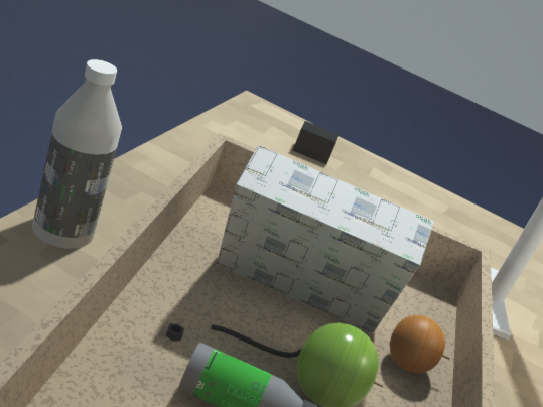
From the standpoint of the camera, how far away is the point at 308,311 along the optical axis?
861mm

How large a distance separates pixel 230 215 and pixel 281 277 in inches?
4.17

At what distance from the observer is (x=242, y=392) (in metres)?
0.661

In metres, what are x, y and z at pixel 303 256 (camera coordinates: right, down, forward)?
(0.035, 0.057, 0.801)

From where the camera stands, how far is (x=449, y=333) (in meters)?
0.920

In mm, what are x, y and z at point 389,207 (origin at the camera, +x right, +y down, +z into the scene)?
(123, 4, 772)

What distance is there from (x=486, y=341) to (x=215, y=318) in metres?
0.295

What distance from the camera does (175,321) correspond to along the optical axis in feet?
2.522

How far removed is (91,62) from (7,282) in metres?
0.235

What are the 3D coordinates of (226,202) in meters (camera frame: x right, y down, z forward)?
(-0.062, -0.001, 1.009)

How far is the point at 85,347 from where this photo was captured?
2.285ft

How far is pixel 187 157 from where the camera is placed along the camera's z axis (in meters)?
1.089

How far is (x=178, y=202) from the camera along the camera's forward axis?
87.6 centimetres

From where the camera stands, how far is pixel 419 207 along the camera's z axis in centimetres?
121.3

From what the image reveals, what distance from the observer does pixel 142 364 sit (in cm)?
70.2

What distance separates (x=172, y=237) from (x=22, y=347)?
33.9 cm

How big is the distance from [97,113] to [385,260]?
32.8 centimetres

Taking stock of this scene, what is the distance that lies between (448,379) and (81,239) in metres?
0.444
